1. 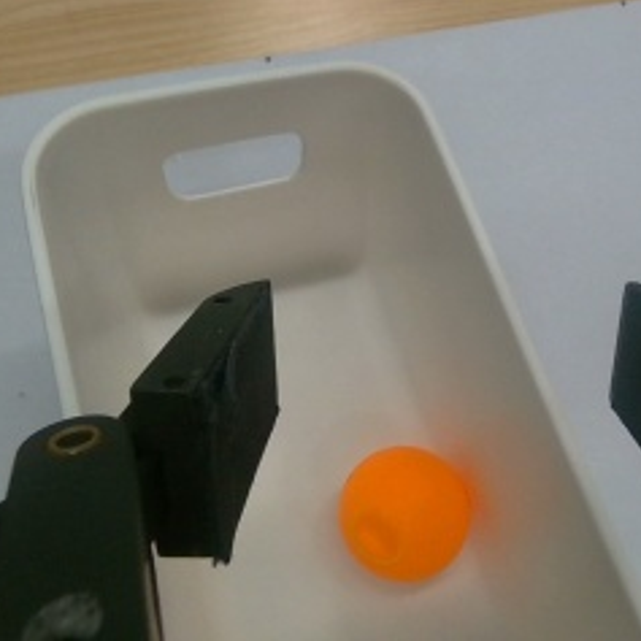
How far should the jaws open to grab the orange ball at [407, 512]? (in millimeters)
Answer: For the orange ball at [407, 512], the width is 45 mm.
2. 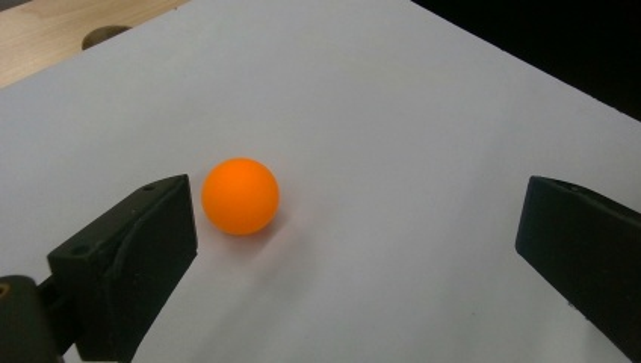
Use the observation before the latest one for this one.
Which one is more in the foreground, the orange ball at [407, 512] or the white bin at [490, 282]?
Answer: Between the orange ball at [407, 512] and the white bin at [490, 282], the lens is nearest to the white bin.
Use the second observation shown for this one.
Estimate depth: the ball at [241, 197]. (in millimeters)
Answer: Along the camera's viewing axis, the ball at [241, 197] is 160 mm out.
